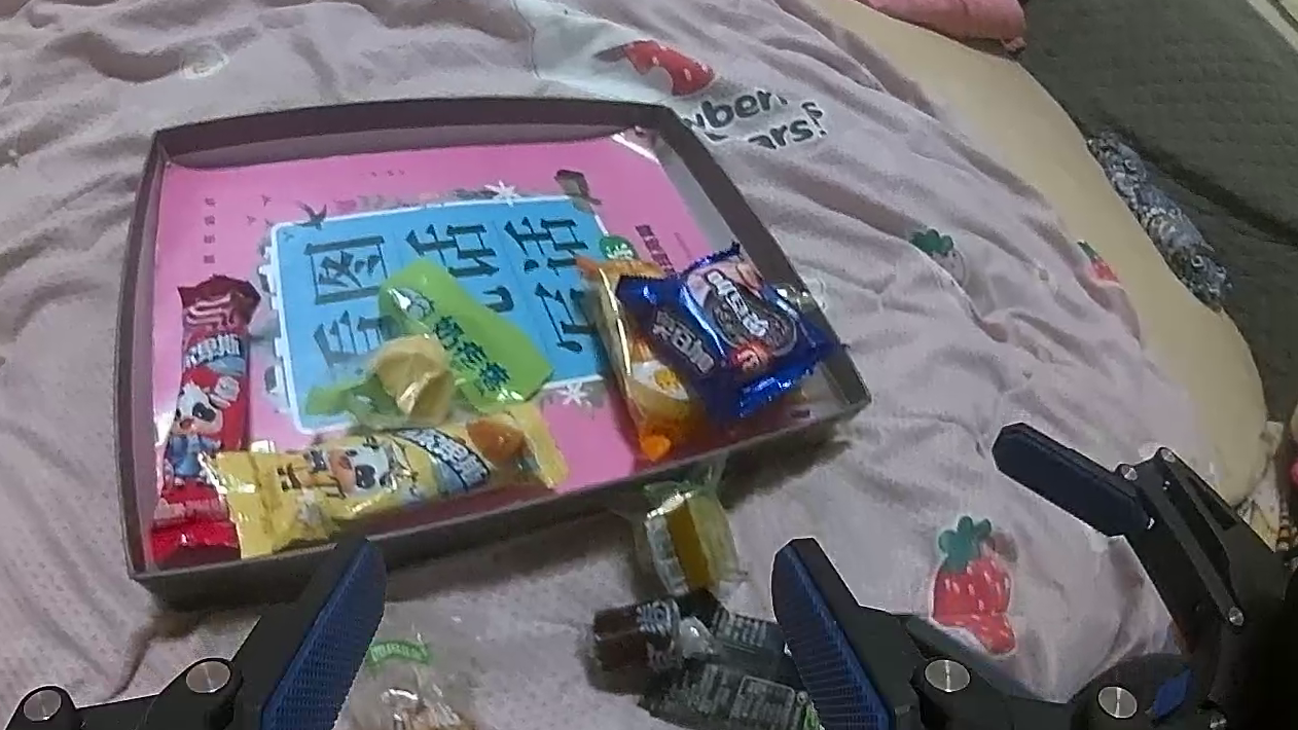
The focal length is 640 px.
Is the shiny blue pillow-shaped biscuit wrapper near (731, 334)'s width bigger than 4.9 in? (Y/N)
N
Looking at this photo, what's the depth of the long red stick-shaped snack packet near (208, 395)?
Around 7.6 in.
From the camera's point of view, is the shallow rectangular dark-brown cardboard tray near (731, 211) or the translucent lime-green sachet near (463, 334) farther away?
That would be the shallow rectangular dark-brown cardboard tray.
farther from camera: the small twisted yellow sweet near (411, 380) or the orange packet near (649, 374)?
The orange packet.
Next: the yellow cartoon-printed packet near (383, 477) or the shiny blue pillow-shaped biscuit wrapper near (731, 334), which is closer to the camera?
I'd say the yellow cartoon-printed packet.
